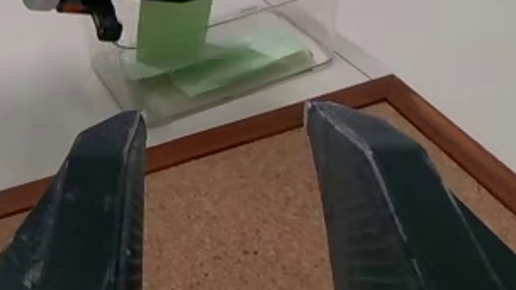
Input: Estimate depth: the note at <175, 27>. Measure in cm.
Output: about 40.3 cm
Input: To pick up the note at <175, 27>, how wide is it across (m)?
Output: about 0.044 m
